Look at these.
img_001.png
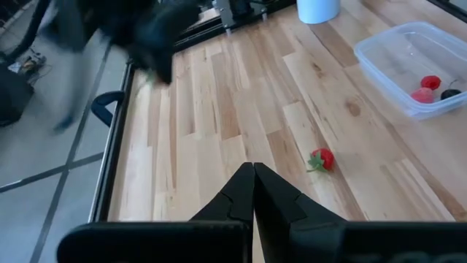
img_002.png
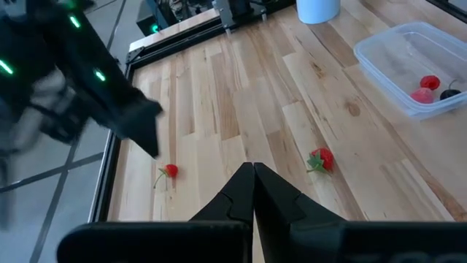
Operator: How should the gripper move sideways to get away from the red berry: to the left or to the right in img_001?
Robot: left
